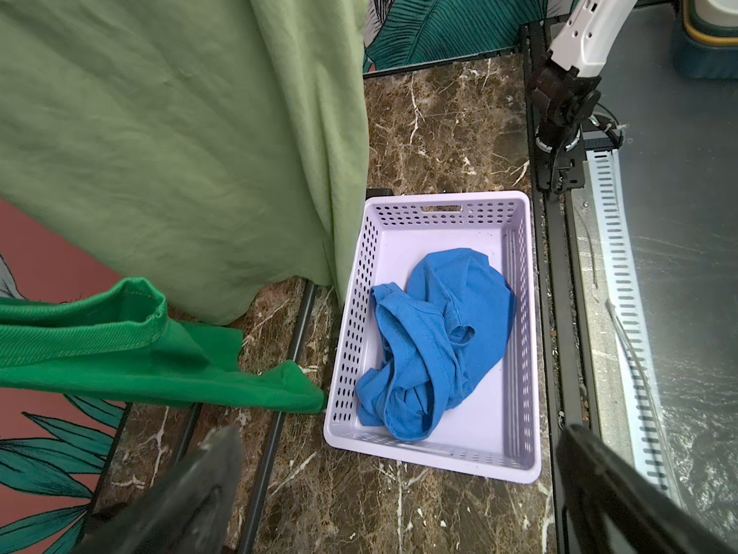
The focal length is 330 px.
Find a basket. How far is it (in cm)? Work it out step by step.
Position in the image: (482, 440)
Edges: (423, 195), (433, 466)
Size in pixels = √((433 − 423)² + (466 − 195)²) = 271 px
Real size ≈ 34.3 cm
Depth = focal length × real size / size in pixels = 330 × 34.3 / 271 = 41.8 cm
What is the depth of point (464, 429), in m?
0.444
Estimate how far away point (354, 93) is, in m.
0.289
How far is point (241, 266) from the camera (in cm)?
50.0
